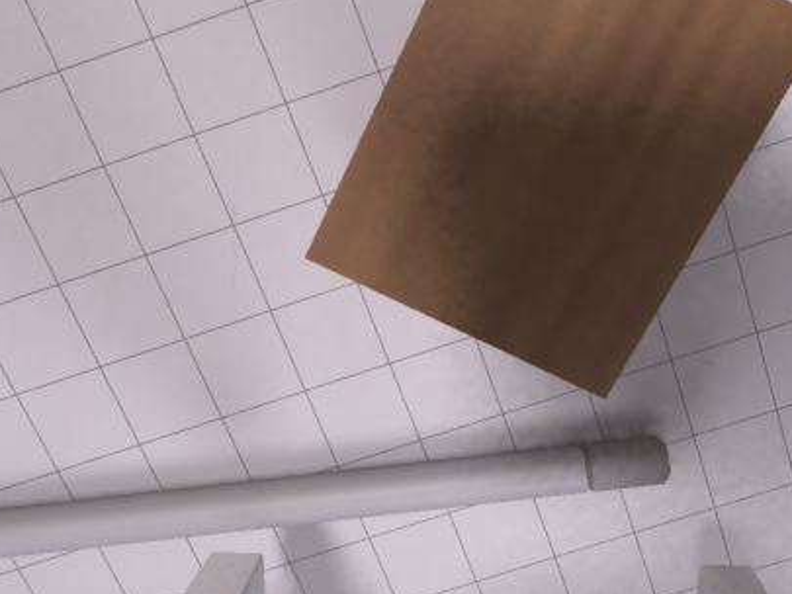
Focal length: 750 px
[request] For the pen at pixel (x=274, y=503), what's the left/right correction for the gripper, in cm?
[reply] Left: 3.3 cm.
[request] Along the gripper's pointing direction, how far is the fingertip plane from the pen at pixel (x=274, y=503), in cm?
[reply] 1.4 cm.
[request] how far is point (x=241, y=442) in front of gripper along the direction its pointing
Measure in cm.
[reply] 2.1 cm.
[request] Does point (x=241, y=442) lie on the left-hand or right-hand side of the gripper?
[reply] Left.
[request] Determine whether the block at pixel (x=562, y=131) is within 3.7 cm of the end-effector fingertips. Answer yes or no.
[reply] No.
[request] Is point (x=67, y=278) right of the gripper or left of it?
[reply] Left.
